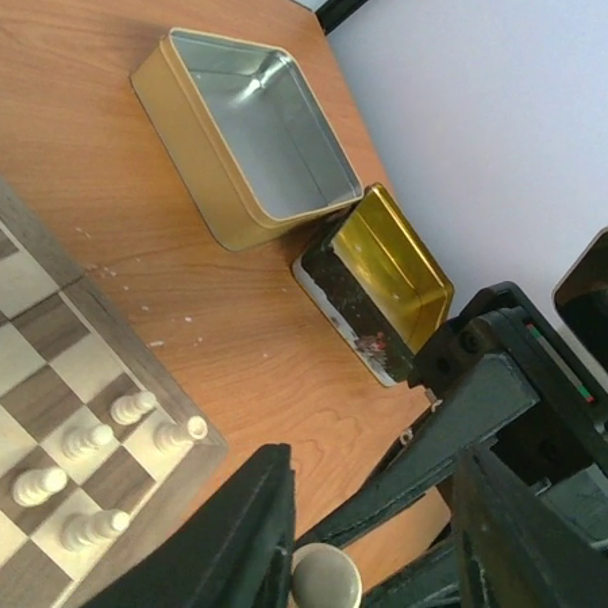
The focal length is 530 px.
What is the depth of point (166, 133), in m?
0.44
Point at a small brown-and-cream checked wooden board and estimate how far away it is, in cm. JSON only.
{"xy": [39, 354], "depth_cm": 27.8}
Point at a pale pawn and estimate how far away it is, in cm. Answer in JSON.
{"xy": [126, 411], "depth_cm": 29.4}
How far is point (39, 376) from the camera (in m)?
0.27
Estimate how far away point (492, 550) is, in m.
0.07
